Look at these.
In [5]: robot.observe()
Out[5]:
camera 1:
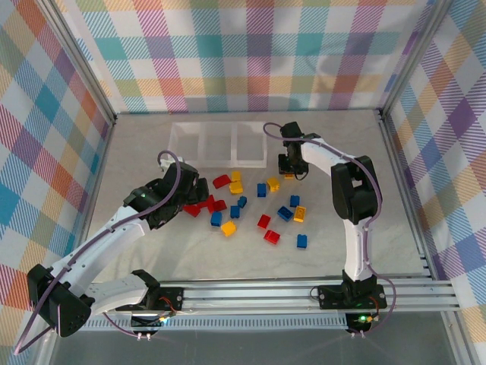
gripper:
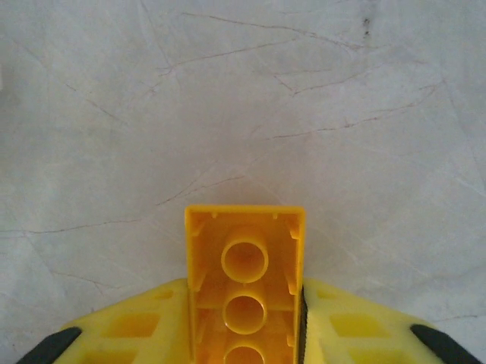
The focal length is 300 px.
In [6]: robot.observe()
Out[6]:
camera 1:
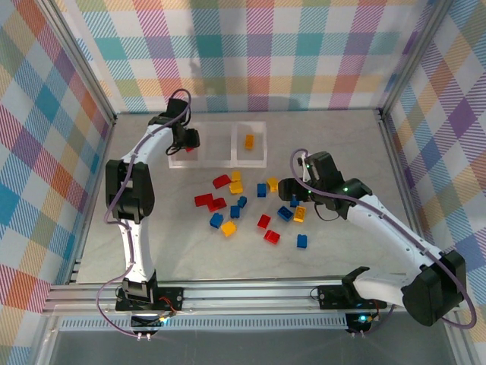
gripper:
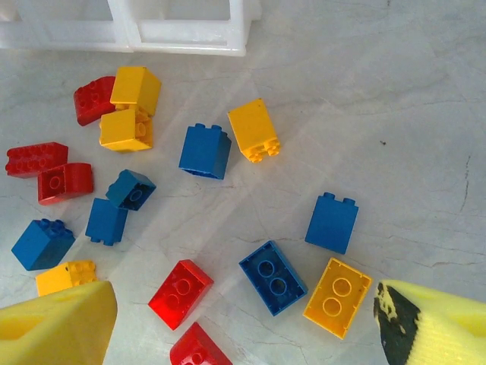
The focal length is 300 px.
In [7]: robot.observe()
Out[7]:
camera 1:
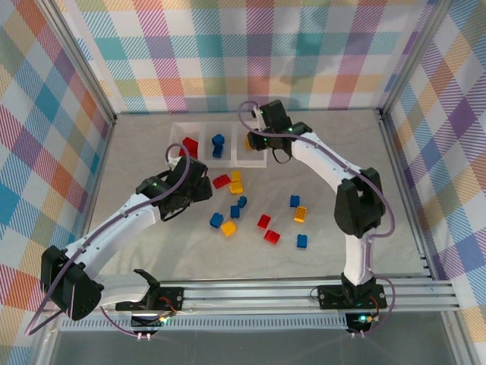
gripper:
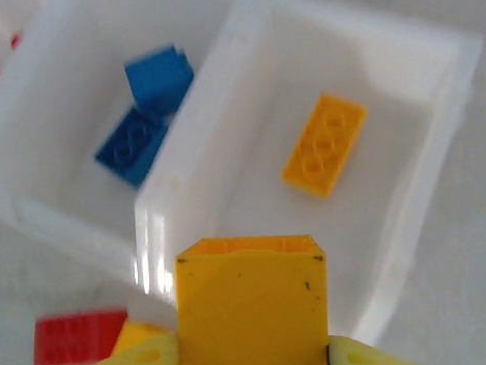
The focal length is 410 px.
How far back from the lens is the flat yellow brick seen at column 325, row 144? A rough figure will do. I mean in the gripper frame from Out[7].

Roughly 26 centimeters

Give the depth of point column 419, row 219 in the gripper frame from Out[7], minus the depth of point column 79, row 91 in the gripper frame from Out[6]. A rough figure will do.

-14 centimeters

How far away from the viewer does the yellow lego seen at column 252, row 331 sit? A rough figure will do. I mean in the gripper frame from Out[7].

Roughly 8 centimeters

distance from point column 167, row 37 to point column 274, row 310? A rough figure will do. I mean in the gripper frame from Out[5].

Roughly 9 centimeters

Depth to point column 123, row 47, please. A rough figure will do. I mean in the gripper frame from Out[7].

Roughly 31 centimeters

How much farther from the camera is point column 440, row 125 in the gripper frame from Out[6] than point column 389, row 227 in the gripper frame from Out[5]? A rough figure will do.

14 centimeters

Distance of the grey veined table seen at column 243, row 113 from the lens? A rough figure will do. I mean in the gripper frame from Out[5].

Roughly 10 centimeters

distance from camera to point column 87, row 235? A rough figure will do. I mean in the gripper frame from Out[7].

Roughly 24 centimeters

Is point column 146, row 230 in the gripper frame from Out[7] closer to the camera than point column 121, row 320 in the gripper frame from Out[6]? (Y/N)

Y

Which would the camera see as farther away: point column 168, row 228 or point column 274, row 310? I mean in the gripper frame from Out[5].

Point column 168, row 228

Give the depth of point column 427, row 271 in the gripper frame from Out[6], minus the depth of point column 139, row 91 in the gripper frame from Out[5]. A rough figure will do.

12 centimeters

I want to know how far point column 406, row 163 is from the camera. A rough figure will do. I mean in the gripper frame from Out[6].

Roughly 24 centimeters

